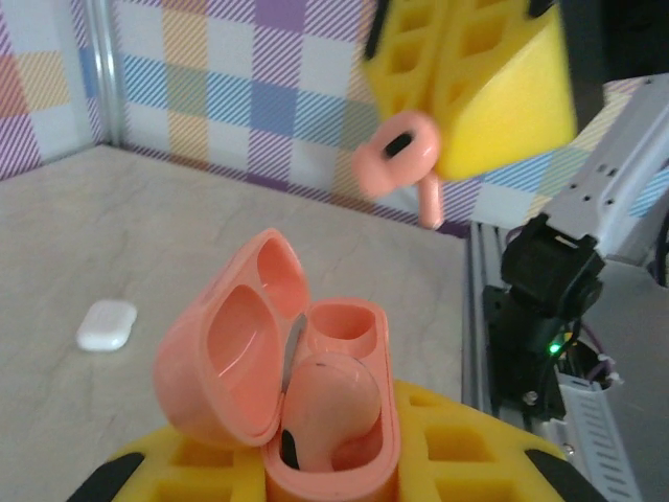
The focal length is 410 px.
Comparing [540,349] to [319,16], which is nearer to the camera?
[540,349]

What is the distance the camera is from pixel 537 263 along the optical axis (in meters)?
0.393

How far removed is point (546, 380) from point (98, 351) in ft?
1.453

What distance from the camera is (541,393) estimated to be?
0.400 m

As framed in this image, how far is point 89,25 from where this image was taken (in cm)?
72.7

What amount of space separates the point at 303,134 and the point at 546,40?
698 millimetres

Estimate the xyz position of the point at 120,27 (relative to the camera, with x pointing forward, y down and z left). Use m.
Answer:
(0.749, -0.414, 0.383)

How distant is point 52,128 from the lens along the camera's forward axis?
71.6 centimetres

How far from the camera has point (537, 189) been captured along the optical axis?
691 millimetres

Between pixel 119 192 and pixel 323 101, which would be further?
pixel 323 101

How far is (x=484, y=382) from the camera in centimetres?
41.6

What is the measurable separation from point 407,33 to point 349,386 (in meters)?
0.094

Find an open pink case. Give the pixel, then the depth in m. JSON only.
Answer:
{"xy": [225, 346], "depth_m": 0.066}

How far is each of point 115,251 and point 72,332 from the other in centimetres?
14.4

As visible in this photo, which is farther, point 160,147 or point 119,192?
point 160,147

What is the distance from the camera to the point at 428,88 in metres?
0.100

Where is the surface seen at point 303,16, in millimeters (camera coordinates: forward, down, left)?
(661, -383, 40)

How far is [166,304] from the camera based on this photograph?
449mm
